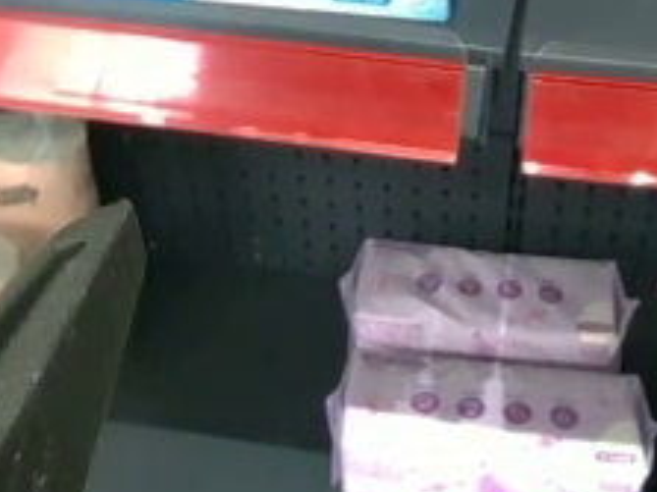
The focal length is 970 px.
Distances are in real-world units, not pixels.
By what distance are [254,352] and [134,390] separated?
3.91 inches

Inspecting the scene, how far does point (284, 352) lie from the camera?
798mm

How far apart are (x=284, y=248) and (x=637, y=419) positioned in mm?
364

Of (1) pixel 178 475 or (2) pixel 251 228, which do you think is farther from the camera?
(2) pixel 251 228

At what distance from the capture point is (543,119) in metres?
0.368

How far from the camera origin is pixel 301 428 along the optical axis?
733 mm

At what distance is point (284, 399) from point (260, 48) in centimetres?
42.4

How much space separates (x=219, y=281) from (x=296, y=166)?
13.6cm

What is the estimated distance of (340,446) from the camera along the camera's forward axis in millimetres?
631

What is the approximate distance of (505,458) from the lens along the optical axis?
60.6 cm

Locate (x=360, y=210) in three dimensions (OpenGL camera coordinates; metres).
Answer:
(0.028, 0.028, -0.811)

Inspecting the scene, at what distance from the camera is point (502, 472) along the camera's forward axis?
1.998ft

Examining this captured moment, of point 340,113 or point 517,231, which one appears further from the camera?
point 517,231

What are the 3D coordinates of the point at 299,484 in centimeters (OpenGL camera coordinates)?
(-2.1, -17.4, -69.3)

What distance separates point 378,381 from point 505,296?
0.432 feet

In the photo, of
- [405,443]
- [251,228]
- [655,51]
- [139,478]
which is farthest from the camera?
[251,228]

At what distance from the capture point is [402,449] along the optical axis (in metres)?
0.616

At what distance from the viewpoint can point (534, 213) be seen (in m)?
0.760

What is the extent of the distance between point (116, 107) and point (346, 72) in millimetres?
97

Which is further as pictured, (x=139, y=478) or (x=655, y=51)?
(x=139, y=478)

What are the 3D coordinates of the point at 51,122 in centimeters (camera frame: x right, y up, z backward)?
(-19.5, 8.6, -71.3)

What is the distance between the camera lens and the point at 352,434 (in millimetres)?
618

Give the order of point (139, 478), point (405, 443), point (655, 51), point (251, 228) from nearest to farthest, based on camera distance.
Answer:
point (655, 51), point (405, 443), point (139, 478), point (251, 228)
